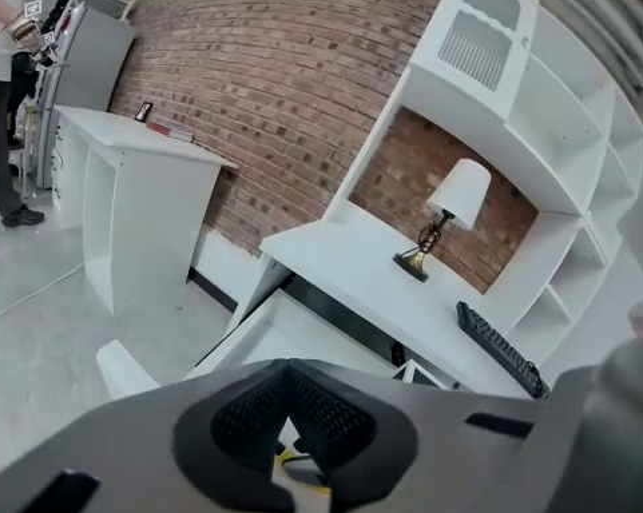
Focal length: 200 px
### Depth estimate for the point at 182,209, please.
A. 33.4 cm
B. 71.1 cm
B

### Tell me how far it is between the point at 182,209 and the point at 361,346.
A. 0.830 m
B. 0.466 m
A

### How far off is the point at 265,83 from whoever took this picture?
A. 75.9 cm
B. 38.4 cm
A

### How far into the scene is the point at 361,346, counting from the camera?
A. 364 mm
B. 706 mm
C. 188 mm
A

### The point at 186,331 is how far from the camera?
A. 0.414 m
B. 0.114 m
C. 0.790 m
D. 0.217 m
C

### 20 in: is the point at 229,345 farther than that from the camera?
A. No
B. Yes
A

